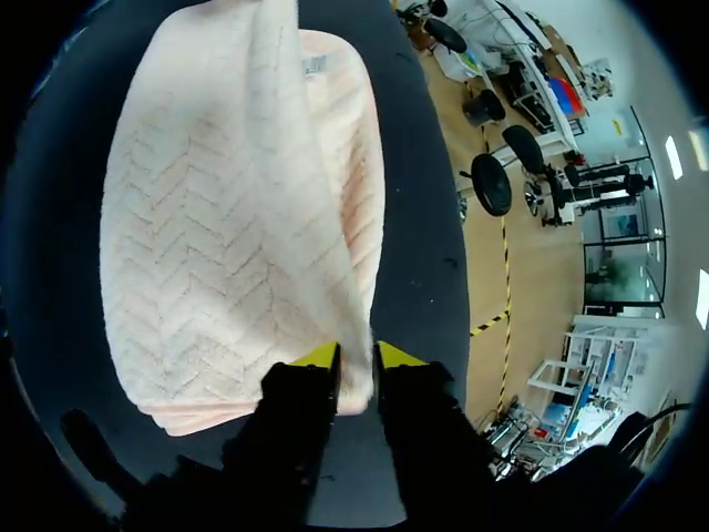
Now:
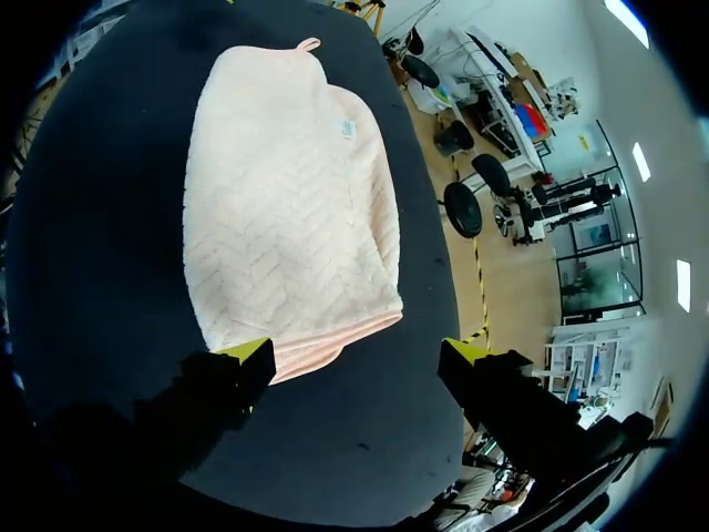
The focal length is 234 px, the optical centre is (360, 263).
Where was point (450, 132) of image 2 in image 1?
[480, 101]
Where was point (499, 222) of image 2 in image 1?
[528, 200]
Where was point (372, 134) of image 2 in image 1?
[358, 84]
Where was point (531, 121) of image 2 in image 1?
[565, 96]
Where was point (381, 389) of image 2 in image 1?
[352, 424]
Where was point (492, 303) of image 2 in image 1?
[516, 285]
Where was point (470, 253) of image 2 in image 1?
[497, 231]
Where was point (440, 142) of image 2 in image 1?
[469, 111]
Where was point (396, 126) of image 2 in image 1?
[398, 78]
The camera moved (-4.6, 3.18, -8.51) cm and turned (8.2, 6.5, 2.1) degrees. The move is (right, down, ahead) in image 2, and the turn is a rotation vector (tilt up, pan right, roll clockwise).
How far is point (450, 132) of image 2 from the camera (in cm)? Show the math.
In image 1: (480, 101)
Lens distortion: too large to triangulate
Depth ≈ 154.2 cm
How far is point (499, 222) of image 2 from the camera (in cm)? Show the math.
In image 1: (528, 200)
Lens distortion: too large to triangulate
Depth ≈ 206.4 cm
